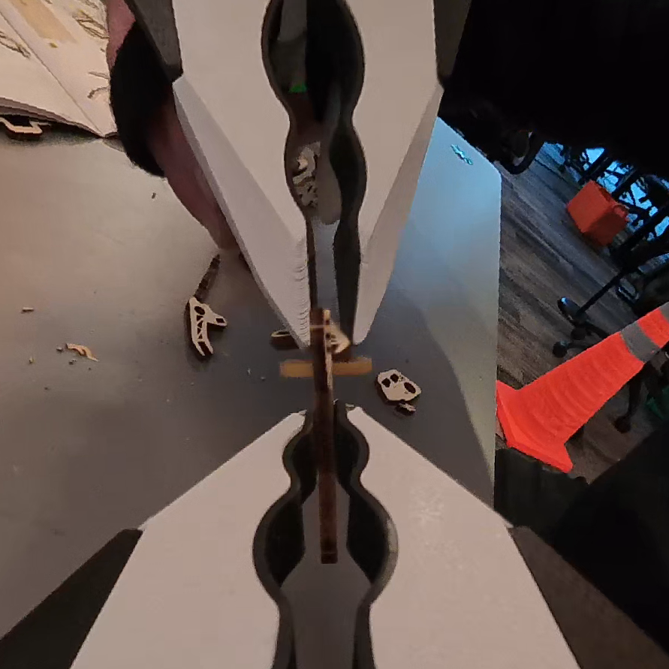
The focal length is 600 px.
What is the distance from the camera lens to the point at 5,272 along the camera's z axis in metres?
0.226

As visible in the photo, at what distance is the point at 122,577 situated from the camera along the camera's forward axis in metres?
0.079

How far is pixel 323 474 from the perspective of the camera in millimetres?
127

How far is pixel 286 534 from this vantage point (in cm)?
9.6

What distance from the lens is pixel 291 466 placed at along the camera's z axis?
108mm

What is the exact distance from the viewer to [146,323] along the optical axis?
0.250 meters

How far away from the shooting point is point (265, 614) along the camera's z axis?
73 mm
